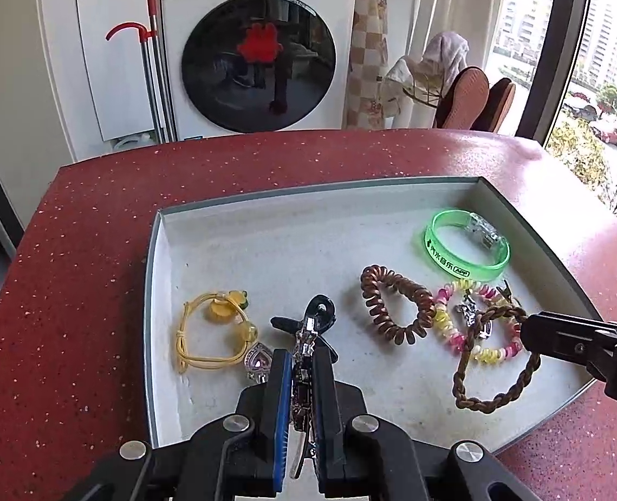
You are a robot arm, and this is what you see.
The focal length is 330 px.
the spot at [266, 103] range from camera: 41 in
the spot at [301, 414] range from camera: 4 in
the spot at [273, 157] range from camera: 14 in
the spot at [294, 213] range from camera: 10 in
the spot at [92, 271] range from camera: 9 in
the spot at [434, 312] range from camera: 7 in
